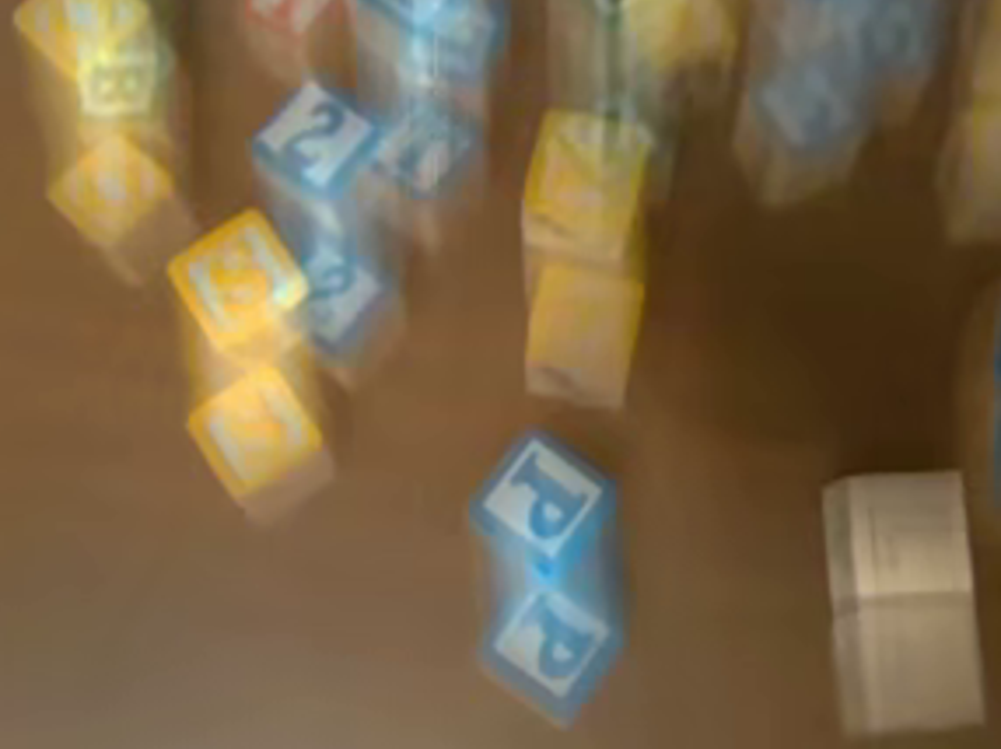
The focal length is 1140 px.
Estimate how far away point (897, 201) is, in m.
0.361
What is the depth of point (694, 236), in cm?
35.8
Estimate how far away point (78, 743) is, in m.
0.314
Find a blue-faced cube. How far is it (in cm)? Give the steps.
Location: (320, 138)
Endpoints: (252, 149), (366, 168)
Size in pixels = √((366 - 252)² + (168 - 149)²) = 116 px
Real size ≈ 3.7 cm
Depth = focal length · real size / size in pixels = 1140 · 3.7 / 116 = 36.4 cm
